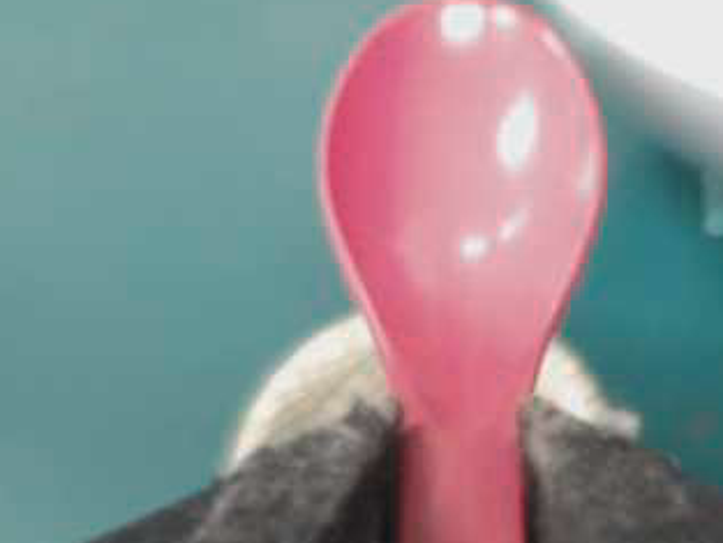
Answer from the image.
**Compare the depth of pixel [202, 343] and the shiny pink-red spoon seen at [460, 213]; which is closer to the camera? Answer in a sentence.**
Measured from the camera, the closer of pixel [202, 343] and the shiny pink-red spoon seen at [460, 213] is the shiny pink-red spoon seen at [460, 213].

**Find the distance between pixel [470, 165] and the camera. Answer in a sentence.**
Relative to the camera, pixel [470, 165] sits at a depth of 17.6 cm.

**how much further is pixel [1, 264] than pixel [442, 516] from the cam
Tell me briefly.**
The extra depth of pixel [1, 264] over pixel [442, 516] is 17.7 cm.

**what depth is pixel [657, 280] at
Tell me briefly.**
In camera coordinates, pixel [657, 280] has a depth of 29.5 cm.

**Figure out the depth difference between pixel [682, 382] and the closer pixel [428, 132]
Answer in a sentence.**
The camera's distance to pixel [682, 382] is greater than its distance to pixel [428, 132] by 9.9 cm.

